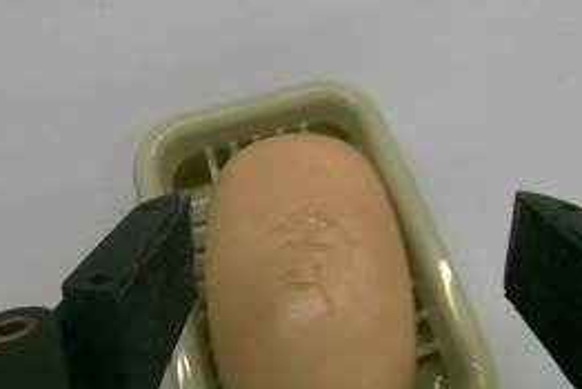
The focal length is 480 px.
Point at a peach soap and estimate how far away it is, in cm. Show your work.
Pixel: (312, 285)
Endpoints: (207, 306), (409, 275)
Apparent span = √((409 - 207)² + (306 - 275)²) = 204 px
True span ≈ 5.4 cm
Distance from the camera = focal length · true span / apparent span = 480 · 5.4 / 204 = 12.7 cm
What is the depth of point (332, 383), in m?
0.115
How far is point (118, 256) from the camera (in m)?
0.075
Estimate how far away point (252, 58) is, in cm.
21.1
